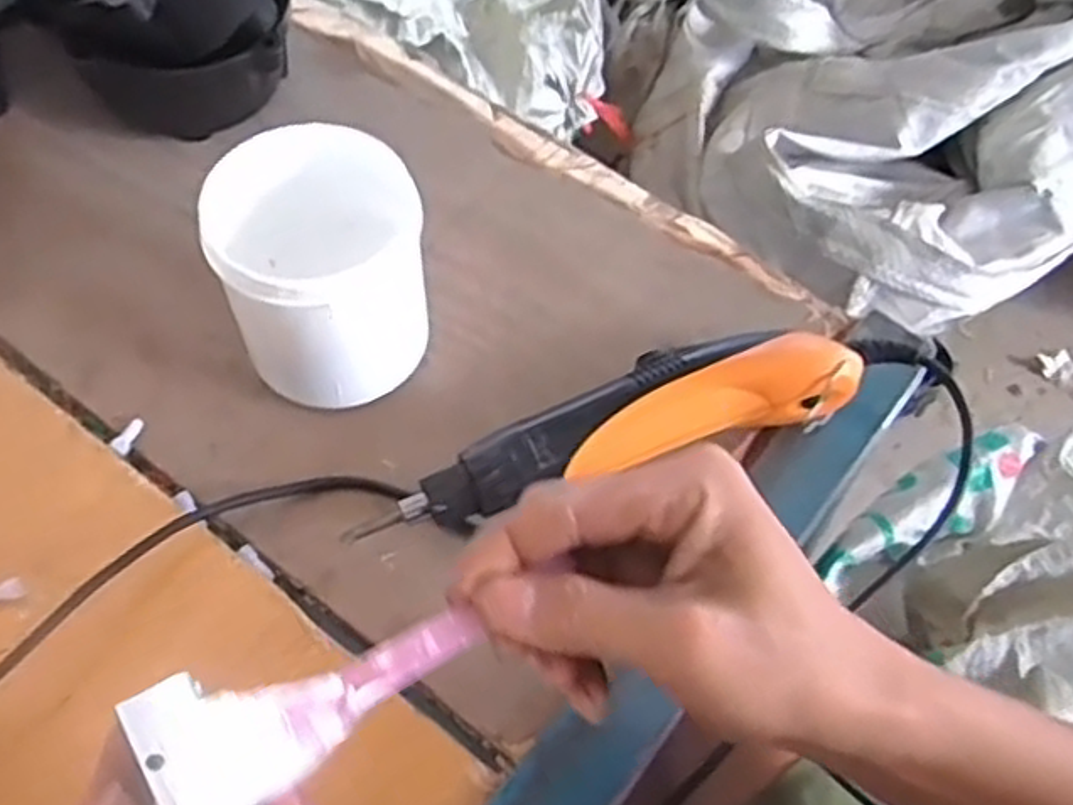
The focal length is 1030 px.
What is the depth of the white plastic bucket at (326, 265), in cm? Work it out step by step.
Edge pixels: (312, 122), (313, 409)
Actual size: about 13.7 cm
Apparent size = sqrt((313 - 312)^2 + (409 - 122)^2) = 287 px
Distance = focal length * actual size / apparent size = 1030 * 13.7 / 287 = 49.2 cm
